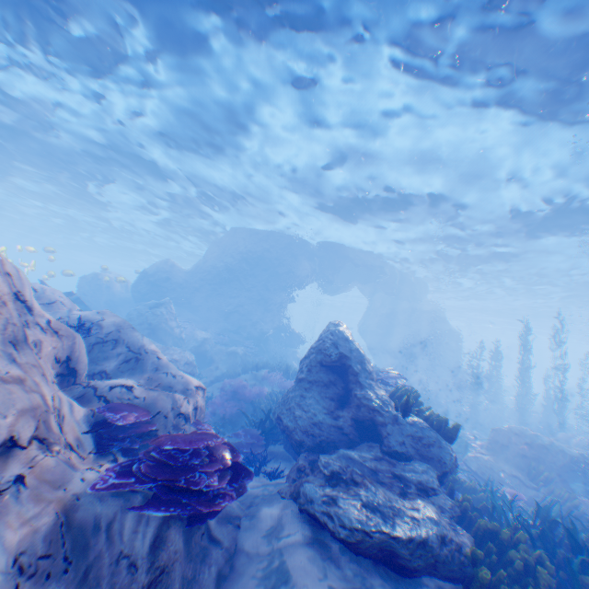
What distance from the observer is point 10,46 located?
11078mm

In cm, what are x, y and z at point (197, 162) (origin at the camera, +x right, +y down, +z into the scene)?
(-552, -750, 1673)

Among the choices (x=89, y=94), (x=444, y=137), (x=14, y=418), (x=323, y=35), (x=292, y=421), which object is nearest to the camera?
(x=14, y=418)

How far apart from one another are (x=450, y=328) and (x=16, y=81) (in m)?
33.8

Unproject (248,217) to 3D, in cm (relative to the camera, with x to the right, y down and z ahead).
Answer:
(-371, -613, 2350)

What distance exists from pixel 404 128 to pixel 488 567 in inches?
508

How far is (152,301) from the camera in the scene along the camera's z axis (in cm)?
1884

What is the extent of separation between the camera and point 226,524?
191 inches

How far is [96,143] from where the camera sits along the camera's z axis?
16.7 metres

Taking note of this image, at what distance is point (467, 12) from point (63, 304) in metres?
13.7

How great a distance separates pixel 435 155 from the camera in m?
12.7

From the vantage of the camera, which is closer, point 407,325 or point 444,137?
point 444,137

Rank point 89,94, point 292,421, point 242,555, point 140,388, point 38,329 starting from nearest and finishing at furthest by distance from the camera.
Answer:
point 242,555 < point 38,329 < point 140,388 < point 292,421 < point 89,94

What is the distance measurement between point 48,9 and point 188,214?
637 inches

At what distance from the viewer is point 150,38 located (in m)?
9.70

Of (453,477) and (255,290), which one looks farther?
(255,290)

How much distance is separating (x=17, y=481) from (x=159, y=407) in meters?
2.92

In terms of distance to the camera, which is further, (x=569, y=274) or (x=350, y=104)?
(x=569, y=274)

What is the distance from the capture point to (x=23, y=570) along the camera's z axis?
279 centimetres

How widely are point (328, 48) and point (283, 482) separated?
11809 millimetres

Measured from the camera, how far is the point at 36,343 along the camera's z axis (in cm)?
489

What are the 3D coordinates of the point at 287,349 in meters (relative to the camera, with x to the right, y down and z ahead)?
(-0.62, 4.95, 26.64)

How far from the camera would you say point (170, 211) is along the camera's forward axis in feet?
82.8
